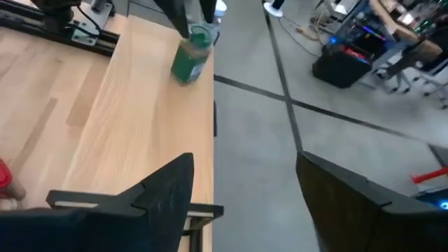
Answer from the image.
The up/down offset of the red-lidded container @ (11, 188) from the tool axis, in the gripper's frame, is 0.145 metres down.
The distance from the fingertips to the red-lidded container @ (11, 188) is 0.390 metres.
